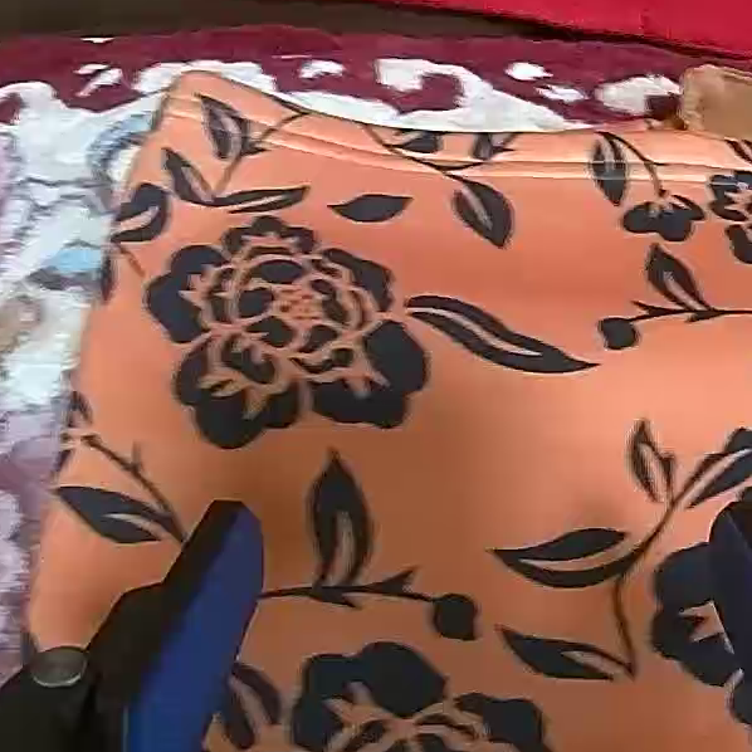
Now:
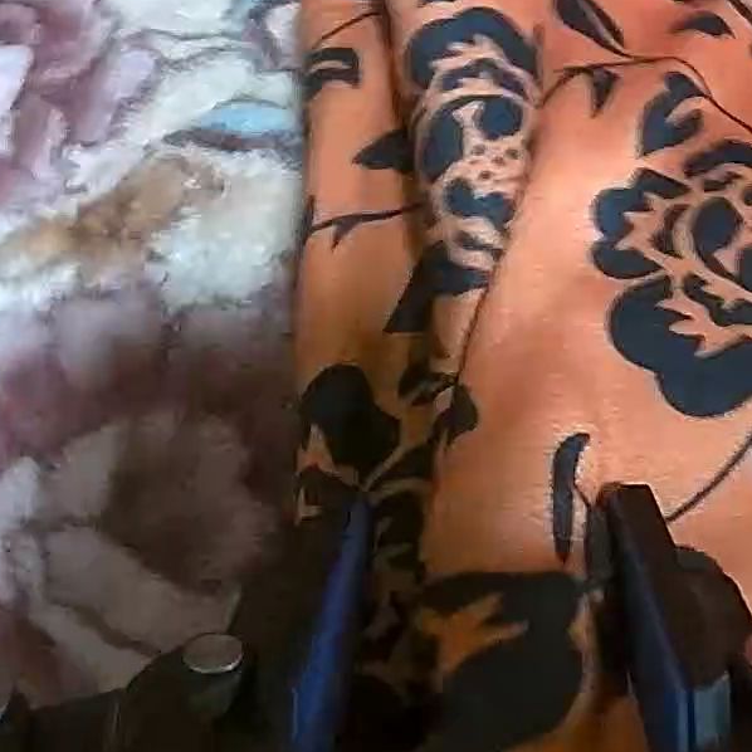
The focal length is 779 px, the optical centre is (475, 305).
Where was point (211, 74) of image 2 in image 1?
[64, 219]
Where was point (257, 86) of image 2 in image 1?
[88, 229]
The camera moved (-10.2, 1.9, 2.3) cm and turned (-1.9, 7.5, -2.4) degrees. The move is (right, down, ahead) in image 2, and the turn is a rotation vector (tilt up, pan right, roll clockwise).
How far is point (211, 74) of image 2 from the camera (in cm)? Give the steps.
Same point in image 1: (64, 219)
Lens distortion: too large to triangulate
Depth ≈ 20.2 cm
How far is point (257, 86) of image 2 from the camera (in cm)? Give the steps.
Same point in image 1: (88, 229)
Lens distortion: too large to triangulate
Depth ≈ 19.8 cm
